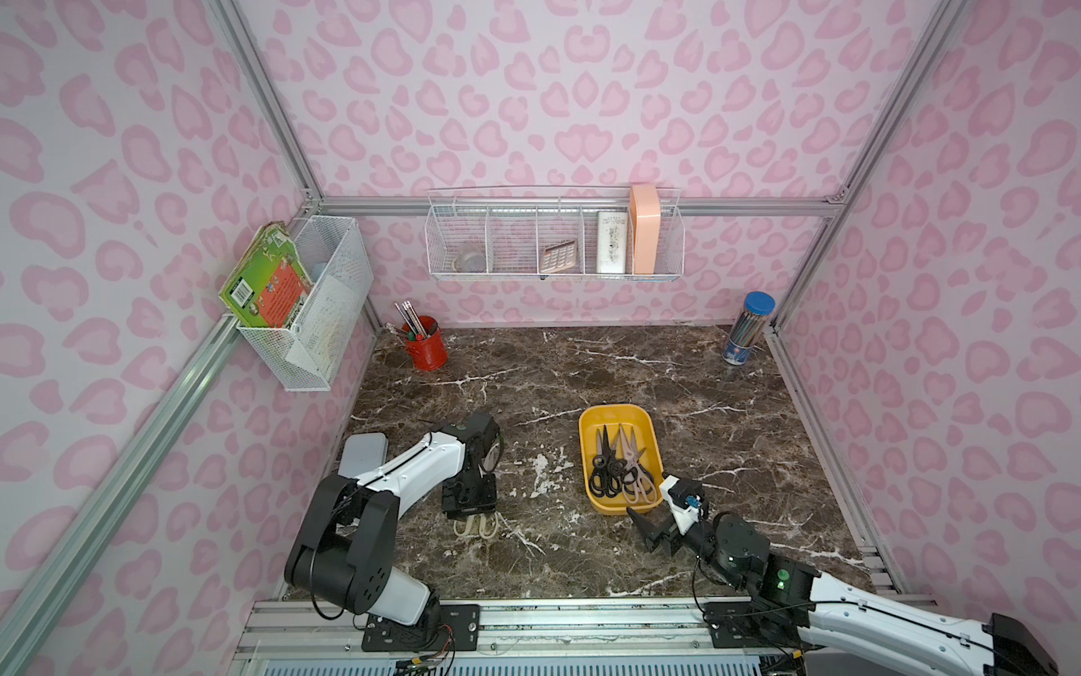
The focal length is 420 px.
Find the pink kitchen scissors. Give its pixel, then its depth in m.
(637, 477), 0.907 m
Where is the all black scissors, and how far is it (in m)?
(608, 468), 0.916 m
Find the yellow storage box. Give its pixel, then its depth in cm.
(622, 460), 93.6 cm
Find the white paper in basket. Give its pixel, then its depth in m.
(326, 311), 0.871 m
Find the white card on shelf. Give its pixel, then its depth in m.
(612, 226), 0.932 m
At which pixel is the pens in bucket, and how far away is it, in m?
(416, 330), 1.102 m
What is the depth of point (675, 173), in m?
0.942
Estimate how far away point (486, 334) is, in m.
1.224
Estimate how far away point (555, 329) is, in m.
1.225
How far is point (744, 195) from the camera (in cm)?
97.4
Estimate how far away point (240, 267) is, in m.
0.668
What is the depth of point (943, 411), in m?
0.763
